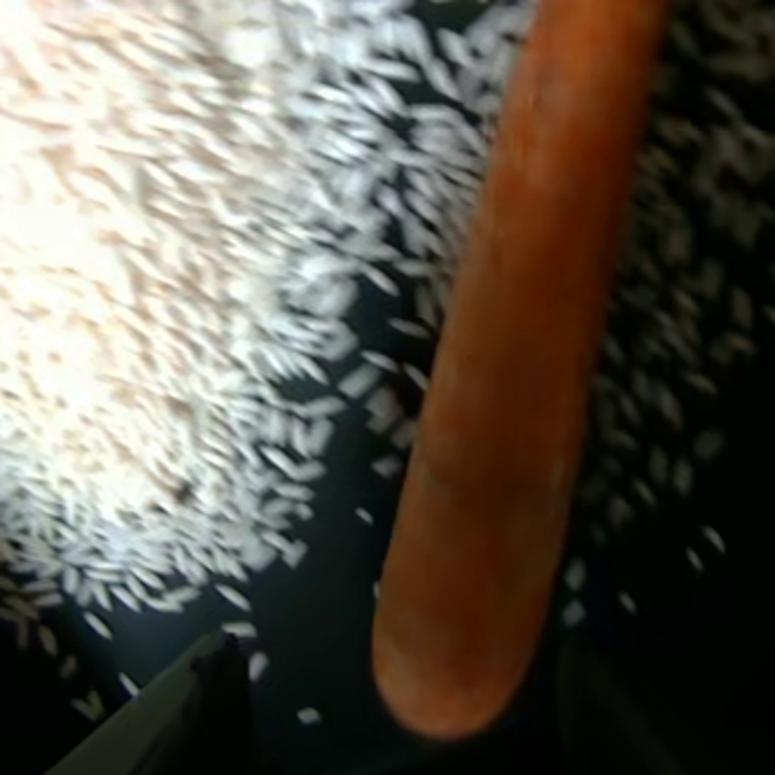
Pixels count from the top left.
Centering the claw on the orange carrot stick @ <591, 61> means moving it 2.8 cm right and 6.9 cm up.
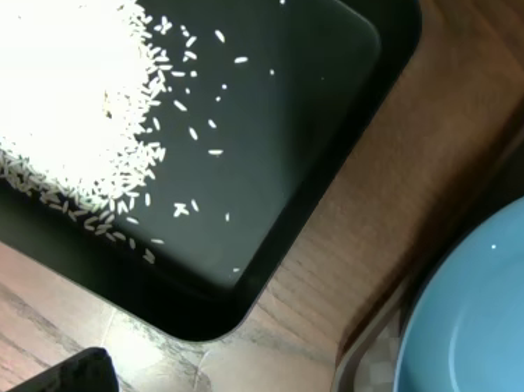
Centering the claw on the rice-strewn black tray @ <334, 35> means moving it 0.4 cm right and 5.1 cm up.
